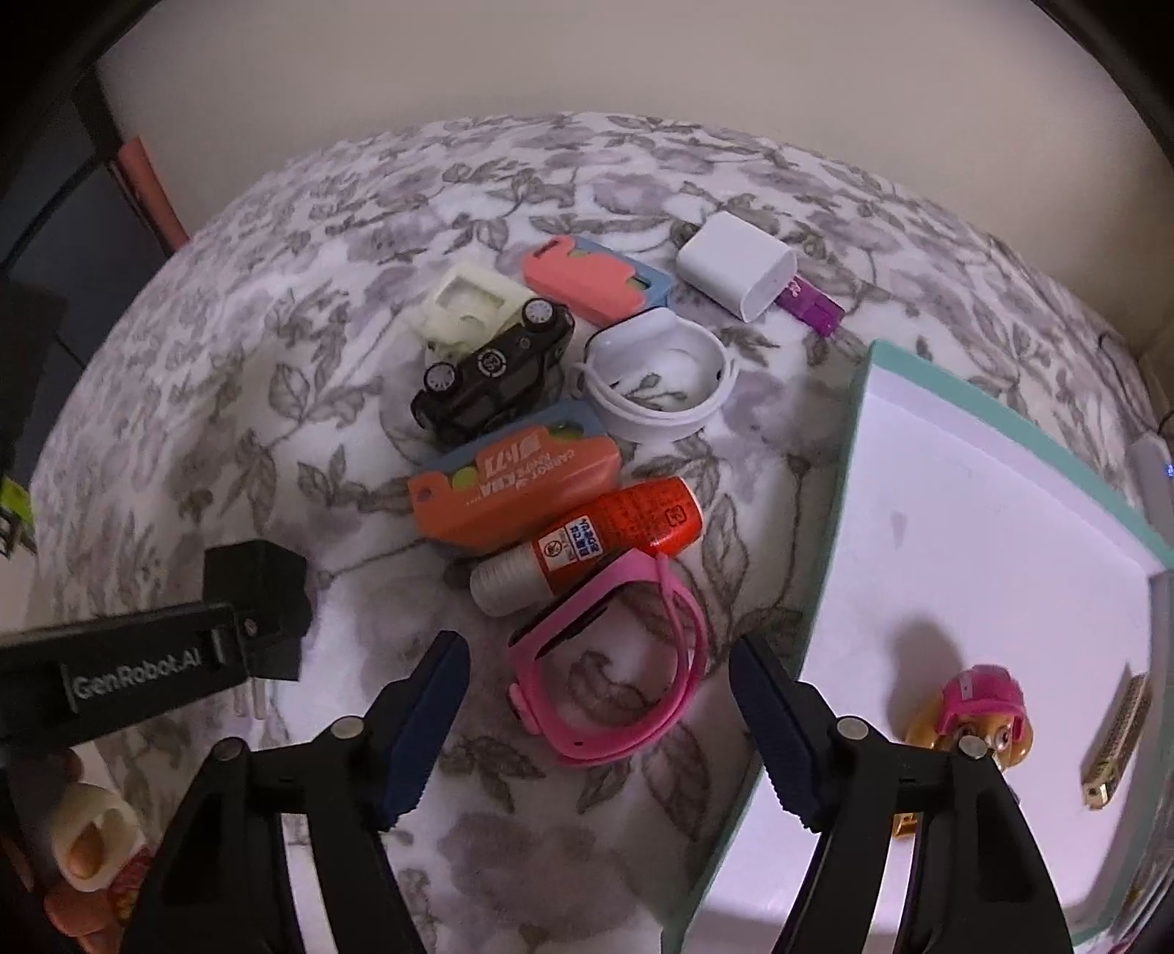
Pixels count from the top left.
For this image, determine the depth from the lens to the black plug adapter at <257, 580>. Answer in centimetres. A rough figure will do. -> Looks like 12 cm.
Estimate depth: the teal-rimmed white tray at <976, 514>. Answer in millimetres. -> It's roughly 143 mm from the lens.
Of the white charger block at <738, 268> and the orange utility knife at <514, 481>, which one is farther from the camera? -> It's the white charger block.
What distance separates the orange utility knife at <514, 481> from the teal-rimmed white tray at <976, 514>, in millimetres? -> 190 mm or so.
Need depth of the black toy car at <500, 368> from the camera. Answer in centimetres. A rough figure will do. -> Close to 15 cm.
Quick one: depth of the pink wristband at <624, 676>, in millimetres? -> 136 mm.
